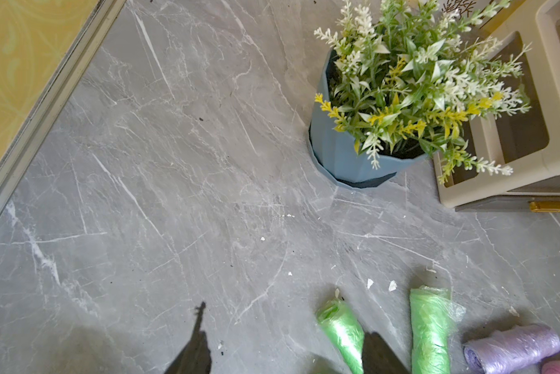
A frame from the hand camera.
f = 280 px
### If this photo were turned upside down, would the stored lilac roll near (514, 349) show up to the left or right of the potted plant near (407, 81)?
Left

### Which way in the image would the potted plant need to slide to cover the stored lilac roll, right or left?
Right

